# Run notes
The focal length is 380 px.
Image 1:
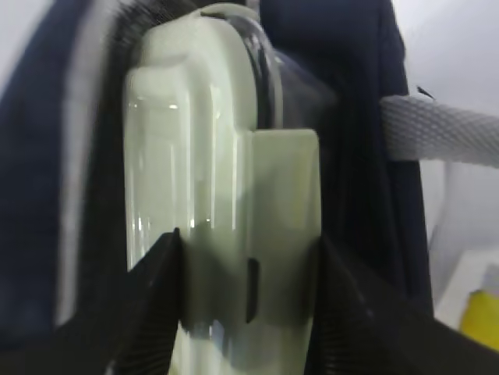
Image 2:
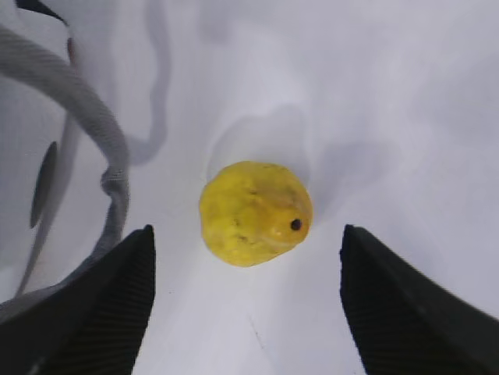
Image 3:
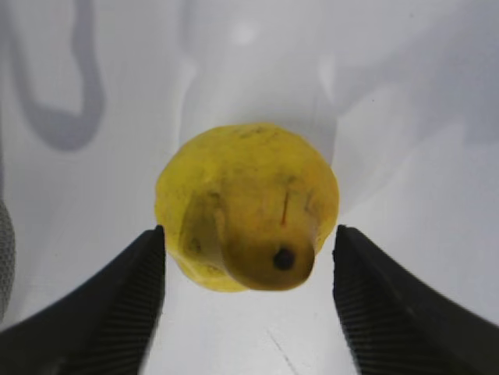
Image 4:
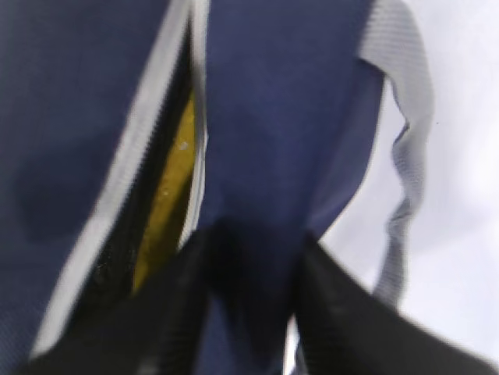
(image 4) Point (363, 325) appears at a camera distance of seventy millimetres.
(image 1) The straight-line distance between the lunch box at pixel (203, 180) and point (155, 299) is thirty millimetres.
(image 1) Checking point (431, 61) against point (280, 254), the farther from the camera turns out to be point (431, 61).
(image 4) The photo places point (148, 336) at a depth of sixty-six millimetres.
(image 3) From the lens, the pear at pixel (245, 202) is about one hundred twenty-three millimetres away.
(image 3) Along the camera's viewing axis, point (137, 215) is two hundred six millimetres out.
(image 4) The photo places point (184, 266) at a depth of ninety-two millimetres.
